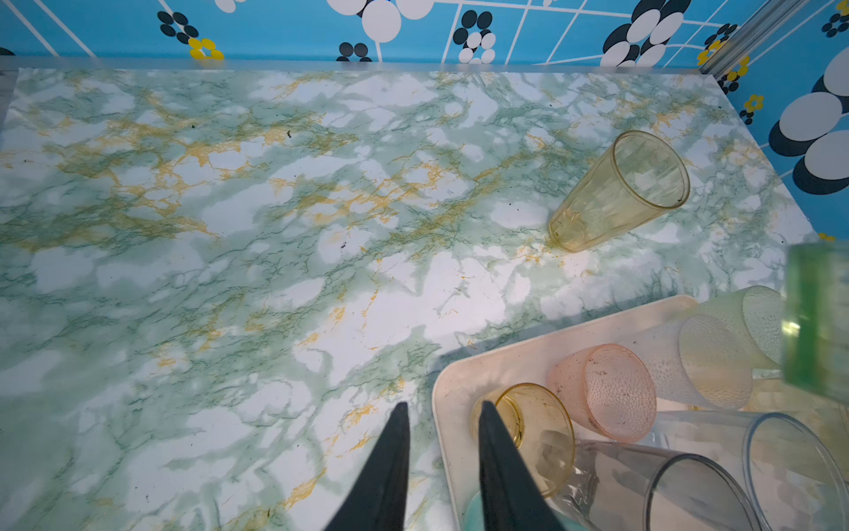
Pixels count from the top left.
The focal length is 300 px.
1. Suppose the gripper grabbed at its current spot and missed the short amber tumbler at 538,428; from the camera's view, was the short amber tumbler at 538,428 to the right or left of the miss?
right
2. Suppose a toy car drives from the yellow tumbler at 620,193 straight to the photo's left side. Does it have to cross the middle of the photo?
yes
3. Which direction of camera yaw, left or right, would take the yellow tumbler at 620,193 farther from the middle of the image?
left
